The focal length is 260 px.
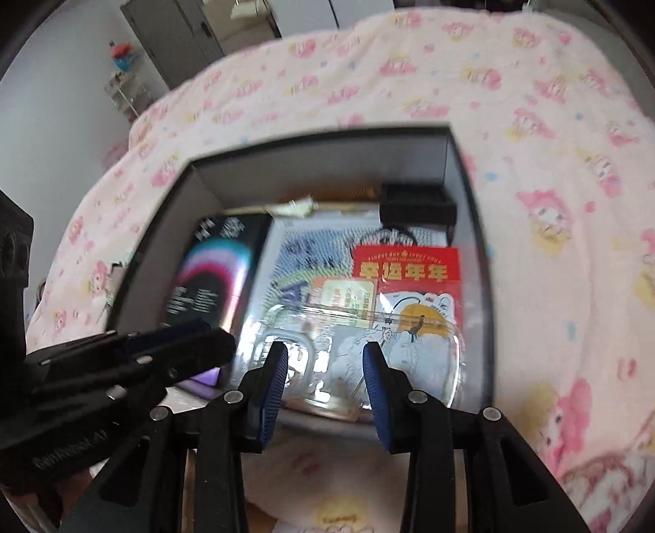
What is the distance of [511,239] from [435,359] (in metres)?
0.152

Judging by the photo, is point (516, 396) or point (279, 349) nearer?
point (279, 349)

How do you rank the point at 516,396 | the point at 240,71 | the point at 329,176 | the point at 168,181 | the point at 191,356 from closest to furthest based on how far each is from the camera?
the point at 191,356 < the point at 516,396 < the point at 329,176 < the point at 168,181 < the point at 240,71

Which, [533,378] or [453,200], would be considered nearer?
[533,378]

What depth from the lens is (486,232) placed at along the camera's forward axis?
0.718ft

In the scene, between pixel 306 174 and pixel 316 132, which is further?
pixel 306 174

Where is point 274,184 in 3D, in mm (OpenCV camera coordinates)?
(-61, -96, 283)

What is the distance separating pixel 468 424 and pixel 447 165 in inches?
8.98

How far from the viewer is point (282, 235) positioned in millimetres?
252

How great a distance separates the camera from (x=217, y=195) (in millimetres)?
313

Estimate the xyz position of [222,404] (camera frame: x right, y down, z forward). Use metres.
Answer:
(-0.034, 0.044, 0.068)

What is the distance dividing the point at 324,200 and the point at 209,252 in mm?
139

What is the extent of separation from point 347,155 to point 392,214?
0.078m

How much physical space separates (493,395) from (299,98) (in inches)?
25.40

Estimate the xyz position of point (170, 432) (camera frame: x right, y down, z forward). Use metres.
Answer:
(-0.047, 0.049, 0.053)

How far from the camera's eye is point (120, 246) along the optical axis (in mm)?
398

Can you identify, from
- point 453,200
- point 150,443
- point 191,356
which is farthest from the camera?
point 453,200

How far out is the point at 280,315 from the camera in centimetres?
20.8

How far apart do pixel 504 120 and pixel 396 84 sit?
0.247m

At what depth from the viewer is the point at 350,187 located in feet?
0.894

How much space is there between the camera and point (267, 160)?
254 mm

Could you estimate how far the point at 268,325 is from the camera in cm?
20.6

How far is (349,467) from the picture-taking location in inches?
5.89
